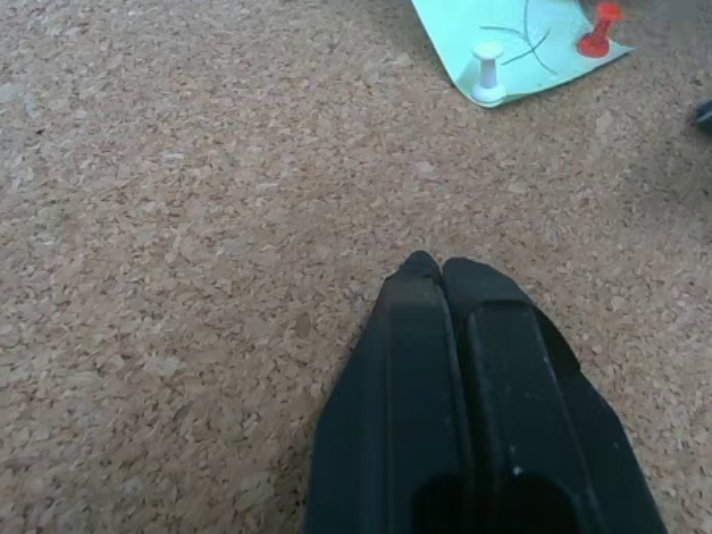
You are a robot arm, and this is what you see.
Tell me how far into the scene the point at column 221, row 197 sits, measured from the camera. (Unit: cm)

11.6 centimeters

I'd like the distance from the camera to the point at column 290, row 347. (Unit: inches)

3.9 inches

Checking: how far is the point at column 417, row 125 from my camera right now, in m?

0.132 meters

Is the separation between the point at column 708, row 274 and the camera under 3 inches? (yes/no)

no

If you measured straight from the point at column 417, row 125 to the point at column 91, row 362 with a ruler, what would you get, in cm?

7.7 centimeters

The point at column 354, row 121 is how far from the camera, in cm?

13.1 centimeters

